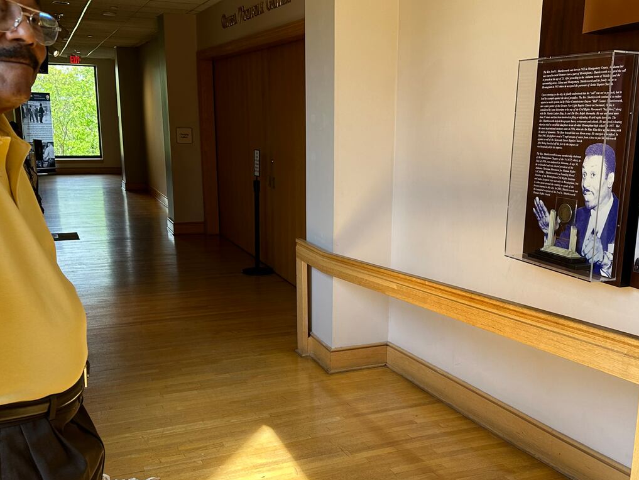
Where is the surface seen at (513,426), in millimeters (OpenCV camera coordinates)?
(1047, 1009, 3635)

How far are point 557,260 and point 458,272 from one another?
106 centimetres

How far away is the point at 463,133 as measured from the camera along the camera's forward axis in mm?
3980

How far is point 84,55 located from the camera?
18593 millimetres

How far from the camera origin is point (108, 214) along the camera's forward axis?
12.7 metres

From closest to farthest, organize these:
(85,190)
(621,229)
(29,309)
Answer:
(29,309)
(621,229)
(85,190)

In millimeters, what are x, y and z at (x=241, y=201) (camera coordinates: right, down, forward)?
(-1014, -495, 9290)

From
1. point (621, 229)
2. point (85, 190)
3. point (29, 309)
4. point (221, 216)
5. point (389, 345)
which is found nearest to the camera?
point (29, 309)

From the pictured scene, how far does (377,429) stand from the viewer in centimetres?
384

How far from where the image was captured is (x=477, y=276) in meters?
3.91

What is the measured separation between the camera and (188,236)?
10523mm

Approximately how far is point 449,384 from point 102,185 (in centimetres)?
1506

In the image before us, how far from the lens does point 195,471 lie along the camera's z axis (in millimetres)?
3385

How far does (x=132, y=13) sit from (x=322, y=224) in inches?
264

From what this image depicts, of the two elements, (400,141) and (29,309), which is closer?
(29,309)

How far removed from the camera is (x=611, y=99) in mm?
2792

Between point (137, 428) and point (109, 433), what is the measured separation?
15 cm

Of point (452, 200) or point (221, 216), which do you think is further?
point (221, 216)

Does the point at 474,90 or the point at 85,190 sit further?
the point at 85,190

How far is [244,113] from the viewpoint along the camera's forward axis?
342 inches

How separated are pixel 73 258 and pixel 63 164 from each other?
13.2 m

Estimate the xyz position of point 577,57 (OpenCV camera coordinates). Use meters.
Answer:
(1.09, -0.77, 2.92)

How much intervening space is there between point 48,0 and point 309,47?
5.72 meters
